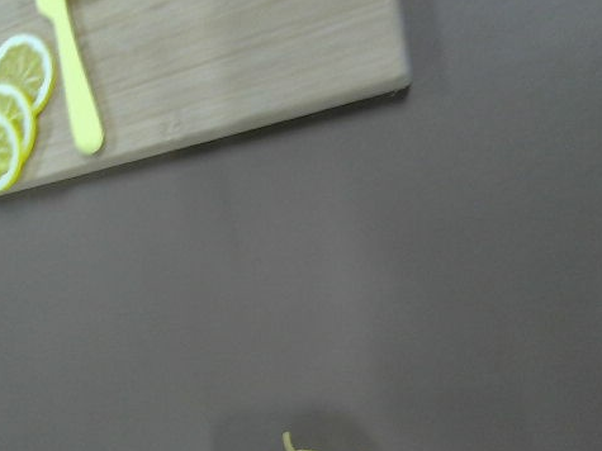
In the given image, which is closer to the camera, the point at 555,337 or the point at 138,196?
the point at 555,337

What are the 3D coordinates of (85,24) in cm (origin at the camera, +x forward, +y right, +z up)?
(39.0, -14.3, 13.3)

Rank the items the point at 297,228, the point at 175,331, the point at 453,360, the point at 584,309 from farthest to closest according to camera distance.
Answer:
1. the point at 175,331
2. the point at 297,228
3. the point at 453,360
4. the point at 584,309

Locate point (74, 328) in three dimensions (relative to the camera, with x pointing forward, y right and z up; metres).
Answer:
(0.404, -0.158, -0.072)

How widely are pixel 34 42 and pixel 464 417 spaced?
0.36 meters

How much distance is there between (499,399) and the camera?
315mm

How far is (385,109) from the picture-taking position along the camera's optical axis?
34.0 cm

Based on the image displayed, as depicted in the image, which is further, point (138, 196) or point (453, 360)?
point (138, 196)

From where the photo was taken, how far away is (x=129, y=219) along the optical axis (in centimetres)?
39.2

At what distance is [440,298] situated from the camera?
0.33 metres

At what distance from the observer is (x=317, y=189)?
0.35 m

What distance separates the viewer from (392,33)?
0.33 metres

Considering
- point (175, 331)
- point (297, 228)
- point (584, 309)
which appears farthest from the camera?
point (175, 331)

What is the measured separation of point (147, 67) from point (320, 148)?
4.87 inches

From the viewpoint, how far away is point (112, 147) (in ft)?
1.25

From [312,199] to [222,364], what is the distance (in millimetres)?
119

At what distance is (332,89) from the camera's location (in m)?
0.34

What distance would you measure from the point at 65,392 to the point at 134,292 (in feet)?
0.30

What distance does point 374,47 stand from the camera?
0.33 meters

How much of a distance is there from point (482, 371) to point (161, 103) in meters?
0.25

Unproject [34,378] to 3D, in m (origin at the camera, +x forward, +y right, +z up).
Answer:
(0.414, -0.190, -0.109)

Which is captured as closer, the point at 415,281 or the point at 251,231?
the point at 415,281

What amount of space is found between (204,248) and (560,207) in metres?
0.21
